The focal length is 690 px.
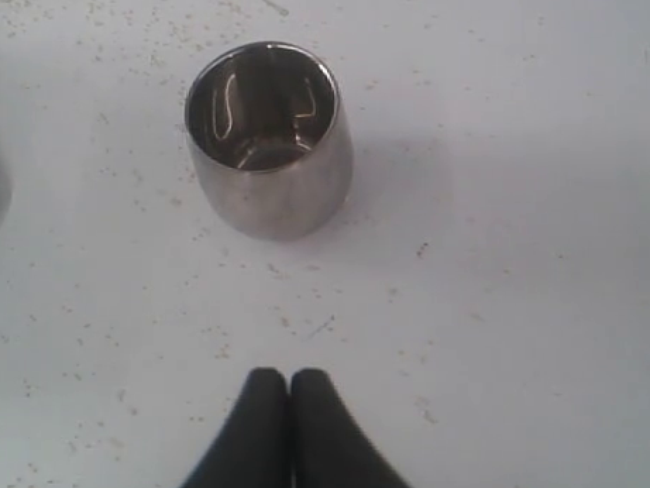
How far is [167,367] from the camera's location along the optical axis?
34.3cm

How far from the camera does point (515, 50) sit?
42.4 cm

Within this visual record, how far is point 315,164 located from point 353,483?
243mm

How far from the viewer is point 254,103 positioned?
1.185ft

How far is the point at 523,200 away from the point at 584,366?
92mm

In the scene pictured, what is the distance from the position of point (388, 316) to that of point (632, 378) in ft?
0.372

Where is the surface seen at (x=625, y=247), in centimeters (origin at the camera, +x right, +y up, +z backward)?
(15.0, -0.2, -36.2)

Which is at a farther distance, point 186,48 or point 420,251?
point 186,48

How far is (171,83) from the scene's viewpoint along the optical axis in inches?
16.83

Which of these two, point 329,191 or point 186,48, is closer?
point 329,191

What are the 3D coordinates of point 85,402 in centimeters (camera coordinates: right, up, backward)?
(-11.9, -7.9, -33.7)

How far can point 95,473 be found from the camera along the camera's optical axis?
321mm

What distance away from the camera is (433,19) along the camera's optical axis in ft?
1.441

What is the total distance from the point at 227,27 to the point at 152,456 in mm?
270

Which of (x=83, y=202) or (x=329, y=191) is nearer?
(x=329, y=191)

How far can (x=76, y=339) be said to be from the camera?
1.155 ft

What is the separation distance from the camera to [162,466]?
0.321m

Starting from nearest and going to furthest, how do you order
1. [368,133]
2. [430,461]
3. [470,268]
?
[430,461]
[470,268]
[368,133]

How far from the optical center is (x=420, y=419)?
32.6cm

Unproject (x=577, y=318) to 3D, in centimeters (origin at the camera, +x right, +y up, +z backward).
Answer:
(12.1, -3.6, -34.6)

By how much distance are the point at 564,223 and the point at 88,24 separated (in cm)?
32.1

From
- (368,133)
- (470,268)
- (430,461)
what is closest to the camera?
(430,461)

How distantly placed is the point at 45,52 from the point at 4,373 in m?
0.215
